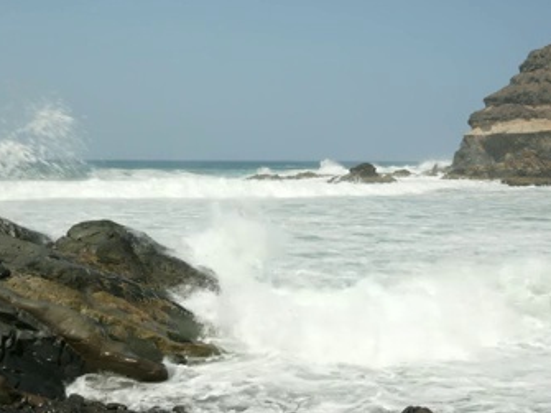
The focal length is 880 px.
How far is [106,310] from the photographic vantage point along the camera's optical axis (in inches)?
326

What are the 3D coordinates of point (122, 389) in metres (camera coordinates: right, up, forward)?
(-1.28, -1.53, 7.22)

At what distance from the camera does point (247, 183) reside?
34.5 meters

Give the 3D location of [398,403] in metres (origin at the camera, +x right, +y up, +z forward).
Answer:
(0.95, -1.53, 6.78)

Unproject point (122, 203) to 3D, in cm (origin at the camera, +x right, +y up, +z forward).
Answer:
(-395, 9, 2247)

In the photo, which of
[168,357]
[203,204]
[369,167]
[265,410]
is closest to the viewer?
[265,410]

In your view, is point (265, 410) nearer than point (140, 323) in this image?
Yes

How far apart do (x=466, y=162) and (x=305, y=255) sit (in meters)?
49.6

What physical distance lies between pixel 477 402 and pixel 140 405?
8.59ft

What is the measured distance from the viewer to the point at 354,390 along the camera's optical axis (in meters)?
7.17

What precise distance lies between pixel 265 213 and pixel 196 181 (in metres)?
10.8

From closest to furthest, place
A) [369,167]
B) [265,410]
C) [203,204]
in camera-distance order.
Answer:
[265,410] < [203,204] < [369,167]

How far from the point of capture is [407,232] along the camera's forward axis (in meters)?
16.7

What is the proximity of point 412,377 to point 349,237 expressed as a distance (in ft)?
26.4

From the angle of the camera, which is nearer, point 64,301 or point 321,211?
point 64,301

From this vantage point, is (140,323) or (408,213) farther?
(408,213)

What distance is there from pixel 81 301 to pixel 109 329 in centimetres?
48

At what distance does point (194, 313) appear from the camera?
9.57 metres

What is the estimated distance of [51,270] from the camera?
854 centimetres

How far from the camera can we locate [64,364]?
738 cm

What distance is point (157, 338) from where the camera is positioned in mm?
8135

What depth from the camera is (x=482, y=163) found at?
195ft

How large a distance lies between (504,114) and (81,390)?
186 ft
